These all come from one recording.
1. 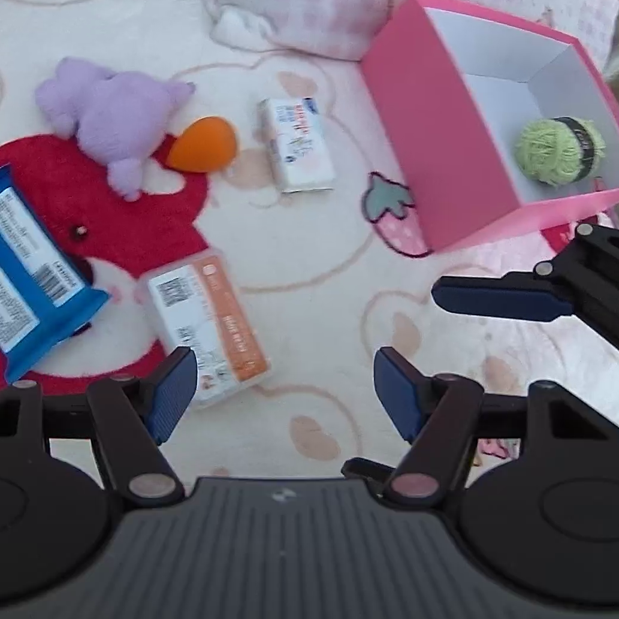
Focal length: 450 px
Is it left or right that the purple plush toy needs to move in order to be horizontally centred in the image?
Right

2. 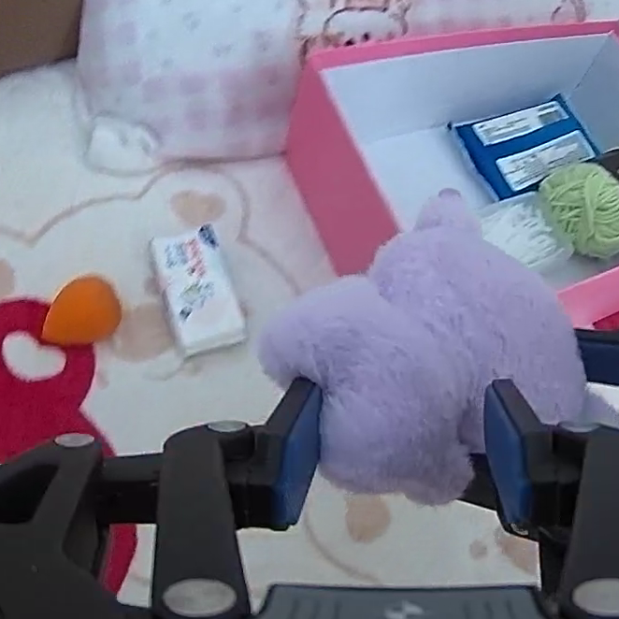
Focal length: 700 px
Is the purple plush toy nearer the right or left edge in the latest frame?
Right

